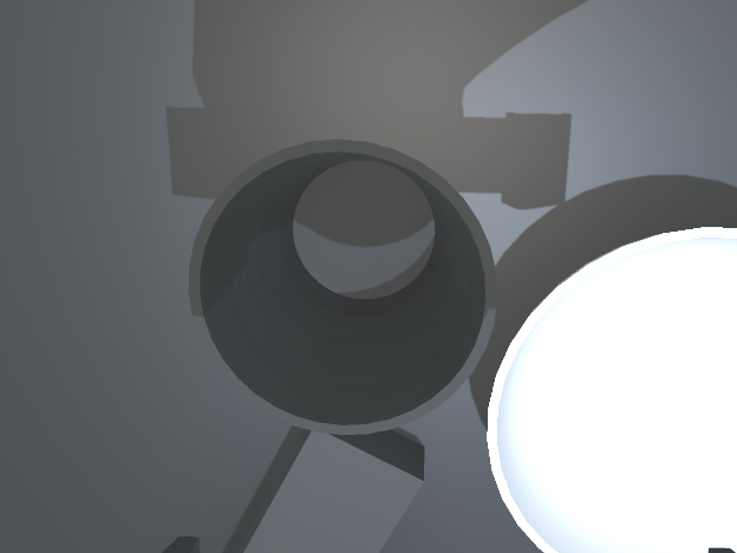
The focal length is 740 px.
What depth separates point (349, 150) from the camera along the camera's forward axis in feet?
0.586

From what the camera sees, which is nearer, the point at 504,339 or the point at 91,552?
the point at 504,339

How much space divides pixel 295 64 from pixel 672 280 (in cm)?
14.8

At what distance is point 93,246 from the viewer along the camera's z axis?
271 millimetres

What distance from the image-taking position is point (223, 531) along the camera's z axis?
11.93 inches

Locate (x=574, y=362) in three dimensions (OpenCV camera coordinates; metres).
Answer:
(0.075, 0.031, 0.266)

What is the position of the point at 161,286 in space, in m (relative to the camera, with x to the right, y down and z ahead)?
(-0.077, 0.004, 0.274)

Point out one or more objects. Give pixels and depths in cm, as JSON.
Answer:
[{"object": "bowl", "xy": [659, 411], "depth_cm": 26.9}, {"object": "cup", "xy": [343, 287], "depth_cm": 26.4}]

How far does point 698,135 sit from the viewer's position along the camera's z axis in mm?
244

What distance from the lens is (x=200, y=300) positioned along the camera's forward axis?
19.3 cm

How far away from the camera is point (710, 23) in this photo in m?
0.233

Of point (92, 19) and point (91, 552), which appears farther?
point (91, 552)

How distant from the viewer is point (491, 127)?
0.248 meters

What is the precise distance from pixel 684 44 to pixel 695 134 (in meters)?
0.029

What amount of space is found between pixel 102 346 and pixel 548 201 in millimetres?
175

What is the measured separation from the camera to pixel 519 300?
26.5 centimetres

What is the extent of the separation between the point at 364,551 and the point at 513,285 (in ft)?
0.368
